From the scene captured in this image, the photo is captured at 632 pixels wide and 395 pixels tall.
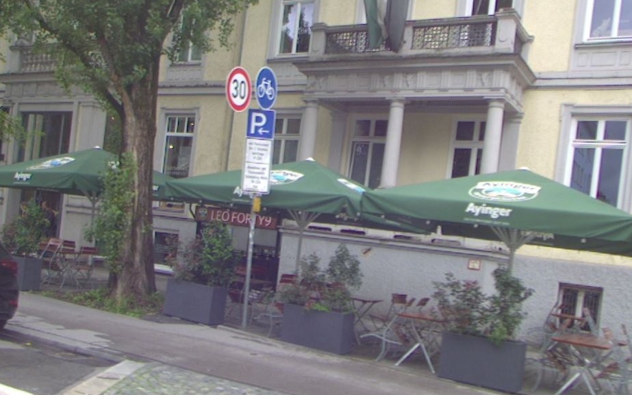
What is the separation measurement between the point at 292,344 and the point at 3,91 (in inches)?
803

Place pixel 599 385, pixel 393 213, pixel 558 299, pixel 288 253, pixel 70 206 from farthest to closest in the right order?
pixel 70 206, pixel 288 253, pixel 558 299, pixel 599 385, pixel 393 213

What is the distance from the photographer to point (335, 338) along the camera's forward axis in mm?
9493

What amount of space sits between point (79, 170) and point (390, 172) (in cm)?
664

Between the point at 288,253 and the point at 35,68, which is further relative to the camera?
the point at 35,68

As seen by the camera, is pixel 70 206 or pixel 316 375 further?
pixel 70 206

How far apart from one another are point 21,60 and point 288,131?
1001cm

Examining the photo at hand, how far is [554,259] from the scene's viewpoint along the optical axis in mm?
14728

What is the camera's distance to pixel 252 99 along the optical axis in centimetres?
967

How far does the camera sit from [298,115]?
18.7 metres

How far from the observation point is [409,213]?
9.05 metres

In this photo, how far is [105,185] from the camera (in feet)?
41.0

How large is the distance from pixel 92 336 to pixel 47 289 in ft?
16.7

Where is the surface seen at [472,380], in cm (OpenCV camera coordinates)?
(198, 224, 845)

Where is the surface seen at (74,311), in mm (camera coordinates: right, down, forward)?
(-3928, 1782, 10804)

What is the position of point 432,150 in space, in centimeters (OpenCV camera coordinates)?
(281, -108, 1656)

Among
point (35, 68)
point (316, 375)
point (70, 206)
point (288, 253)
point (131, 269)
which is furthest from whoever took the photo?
point (35, 68)

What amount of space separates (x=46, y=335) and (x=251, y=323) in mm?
4034

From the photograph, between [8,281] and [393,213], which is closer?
[8,281]

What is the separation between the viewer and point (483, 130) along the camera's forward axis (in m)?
16.3

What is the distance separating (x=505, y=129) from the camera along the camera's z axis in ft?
51.4

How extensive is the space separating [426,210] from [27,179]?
841 centimetres

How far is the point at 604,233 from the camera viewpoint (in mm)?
7890
